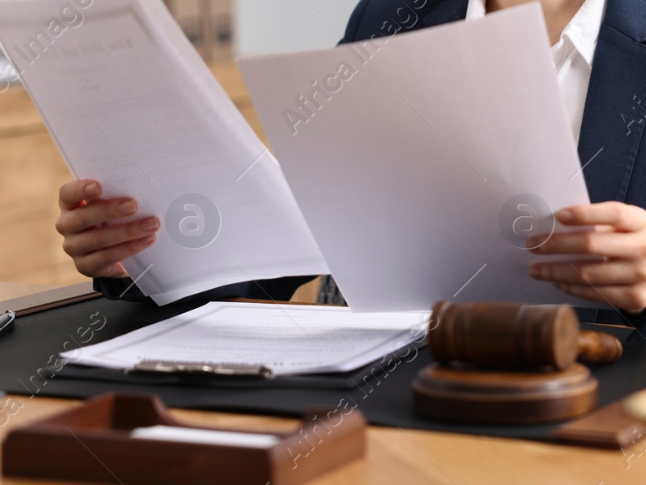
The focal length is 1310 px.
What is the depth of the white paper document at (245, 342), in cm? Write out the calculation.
Edge pixels: (63, 356), (429, 314)
Physical span ~ 28.9 cm
Apparent span = sqrt((429 - 63)**2 + (356 - 314)**2) = 368 px
Distance from the camera = focal length * physical span / apparent span = 1310 * 28.9 / 368 = 102.9 cm
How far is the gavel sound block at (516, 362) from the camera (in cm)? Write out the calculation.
Edge pixels: (428, 343), (622, 352)
Physical span ~ 12.0 cm
Apparent span = sqrt((622 - 428)**2 + (352 - 343)**2) = 194 px
Distance from the camera = focal length * physical span / apparent span = 1310 * 12.0 / 194 = 81.0 cm
